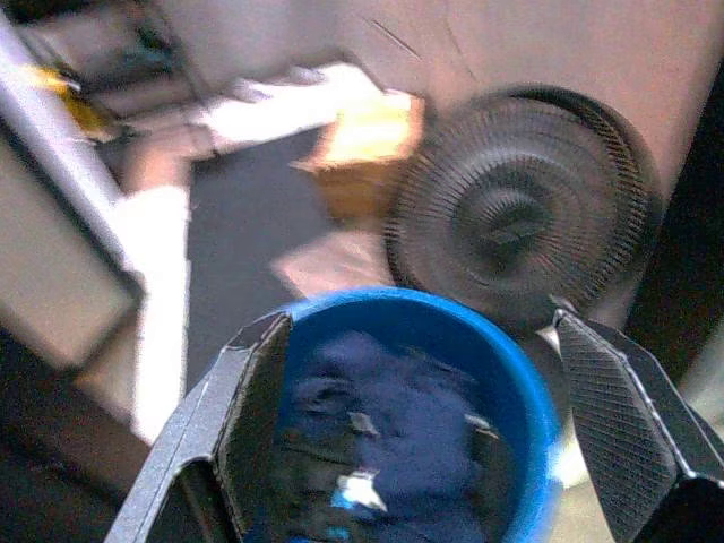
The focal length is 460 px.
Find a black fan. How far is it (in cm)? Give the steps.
Position in the image: (526, 204)
Opposite edges: (412, 160), (640, 254)
Size in the image = sqrt((640 - 412)^2 + (254 - 160)^2) = 247 px
Physical size ≈ 30.7 cm
Distance = focal length * physical size / size in the image = 460 * 30.7 / 247 = 57.2 cm
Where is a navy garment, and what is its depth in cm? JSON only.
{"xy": [415, 398], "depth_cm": 46.9}
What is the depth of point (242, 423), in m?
0.08
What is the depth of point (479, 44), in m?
0.96
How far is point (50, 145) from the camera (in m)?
1.07
